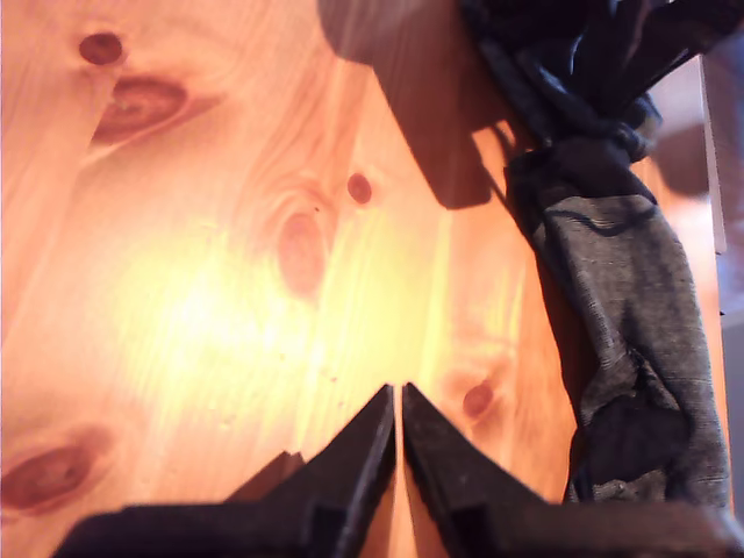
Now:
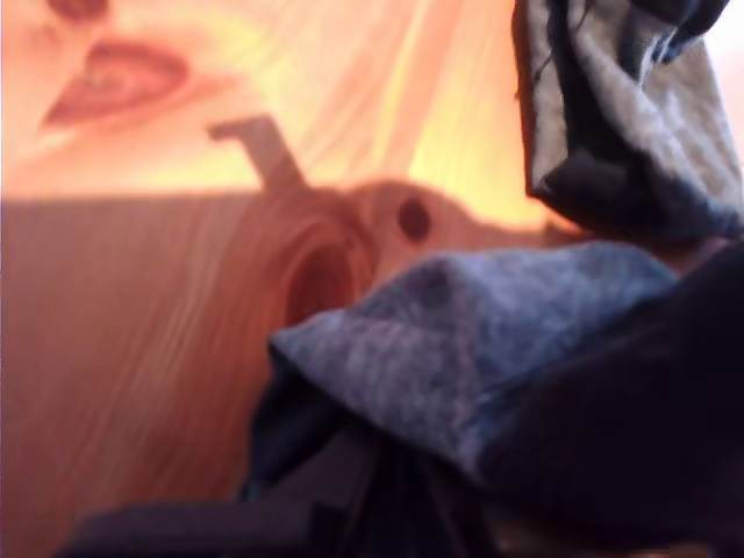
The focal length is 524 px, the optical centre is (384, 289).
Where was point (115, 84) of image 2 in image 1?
[137, 109]
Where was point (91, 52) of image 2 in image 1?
[116, 87]
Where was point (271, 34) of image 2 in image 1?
[241, 61]
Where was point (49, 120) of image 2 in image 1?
[96, 138]
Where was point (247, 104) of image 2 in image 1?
[230, 114]
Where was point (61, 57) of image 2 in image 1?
[96, 92]
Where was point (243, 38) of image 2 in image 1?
[221, 66]
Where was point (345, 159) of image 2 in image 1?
[306, 148]
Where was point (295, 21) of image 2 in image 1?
[257, 49]
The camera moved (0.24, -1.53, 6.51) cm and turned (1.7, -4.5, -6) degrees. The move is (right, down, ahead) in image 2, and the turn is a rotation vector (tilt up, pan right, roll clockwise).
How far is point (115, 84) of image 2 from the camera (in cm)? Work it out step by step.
In image 1: (137, 109)
Lens distortion: small
Without the rotation = (137, 109) rotated by (-1.7, 4.5, 6) degrees = (206, 110)
Parallax in x = 206 - 115 = 91 px
Pixels from centre = 206 - 384 = -178 px
Depth = (focal length * move right - pixels from centre * move ahead) / parallax = (524 * 0.24 - (-178) * 6.51) / 91 = (125.76 - (-1158.78)) / 91 = 1284.54 / 91 = 14.1 cm
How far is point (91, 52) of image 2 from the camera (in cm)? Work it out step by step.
In image 1: (116, 87)
Lens distortion: small
Without the rotation = (116, 87) rotated by (-1.7, 4.5, 6) degrees = (189, 88)
Parallax in x = 189 - 91 = 98 px
Pixels from centre = 189 - 384 = -195 px
Depth = (focal length * move right - pixels from centre * move ahead) / parallax = (524 * 0.24 - (-195) * 6.51) / 98 = (125.76 - (-1269.45)) / 98 = 1395.21 / 98 = 14.2 cm
